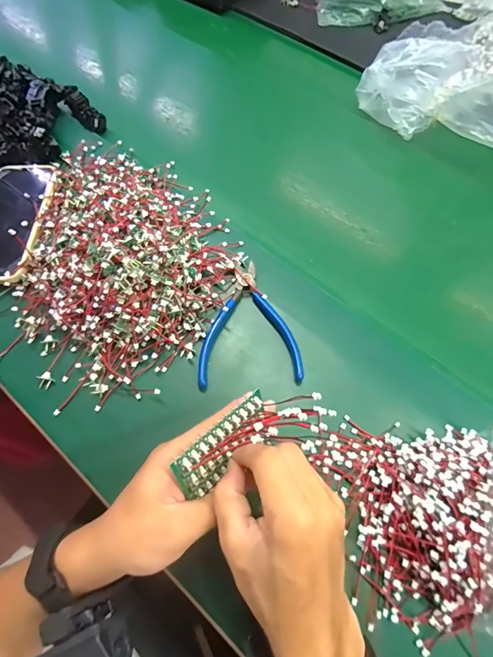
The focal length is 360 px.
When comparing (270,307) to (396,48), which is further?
(396,48)

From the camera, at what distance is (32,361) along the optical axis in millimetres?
365

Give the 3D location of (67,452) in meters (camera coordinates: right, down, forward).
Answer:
(-0.166, 0.115, 0.336)

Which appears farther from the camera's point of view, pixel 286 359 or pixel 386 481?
pixel 286 359

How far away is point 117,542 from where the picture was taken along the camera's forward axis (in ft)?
0.783

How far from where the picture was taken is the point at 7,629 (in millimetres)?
298

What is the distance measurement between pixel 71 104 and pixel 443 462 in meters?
0.639

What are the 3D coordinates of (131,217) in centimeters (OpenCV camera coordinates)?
(-12.1, -11.8, 38.3)

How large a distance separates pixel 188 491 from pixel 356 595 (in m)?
0.163

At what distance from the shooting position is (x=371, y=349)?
1.218 feet

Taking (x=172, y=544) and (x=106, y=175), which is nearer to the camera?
(x=172, y=544)

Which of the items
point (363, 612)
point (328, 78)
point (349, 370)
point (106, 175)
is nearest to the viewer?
point (363, 612)

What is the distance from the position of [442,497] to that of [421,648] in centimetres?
11.0

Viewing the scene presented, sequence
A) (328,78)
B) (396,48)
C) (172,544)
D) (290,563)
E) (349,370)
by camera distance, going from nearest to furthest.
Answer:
(290,563) → (172,544) → (349,370) → (396,48) → (328,78)

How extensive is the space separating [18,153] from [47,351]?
0.915 ft

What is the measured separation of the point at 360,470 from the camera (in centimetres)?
31.5

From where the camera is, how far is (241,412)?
0.265m

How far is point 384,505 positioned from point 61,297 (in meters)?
0.354

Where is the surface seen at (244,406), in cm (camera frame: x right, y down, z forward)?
(-0.2, 5.7, 26.7)

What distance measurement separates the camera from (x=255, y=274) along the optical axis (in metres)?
0.399

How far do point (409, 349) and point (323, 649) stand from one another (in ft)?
0.846

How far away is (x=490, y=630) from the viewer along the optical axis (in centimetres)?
26.9

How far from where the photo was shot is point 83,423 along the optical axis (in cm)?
34.4
